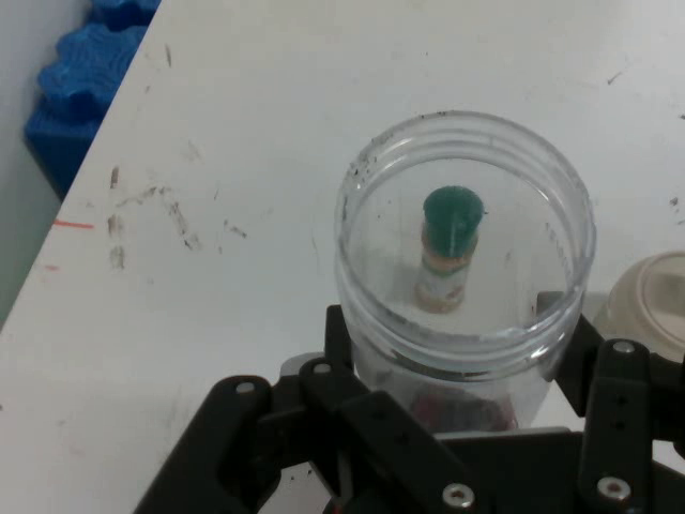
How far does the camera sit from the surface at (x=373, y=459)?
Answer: 10.7 cm
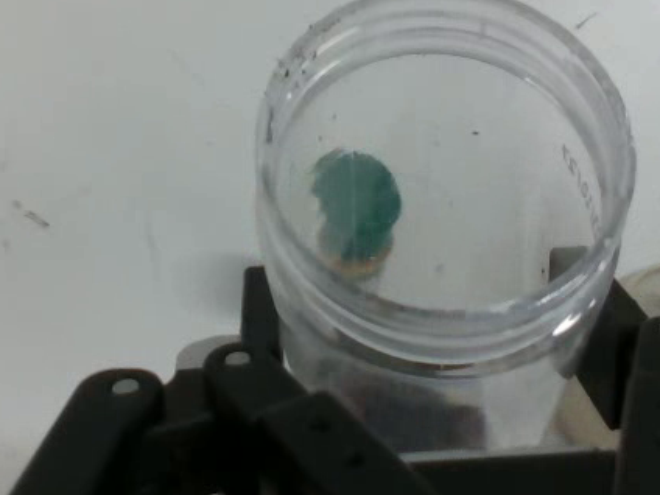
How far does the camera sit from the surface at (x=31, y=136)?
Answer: 50.5 cm
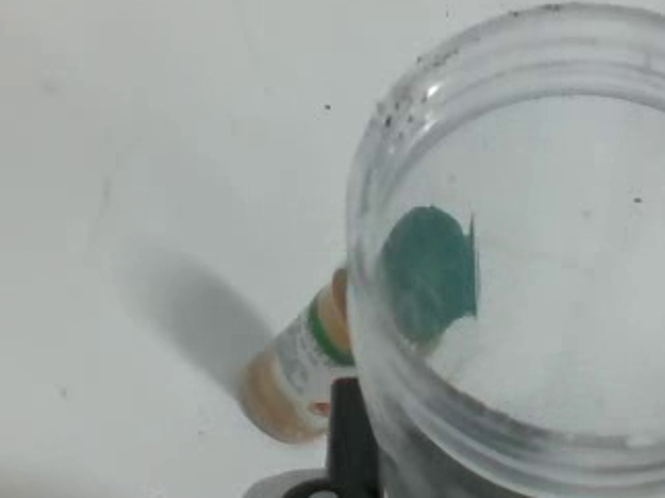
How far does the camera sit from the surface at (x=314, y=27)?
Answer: 57.1 cm
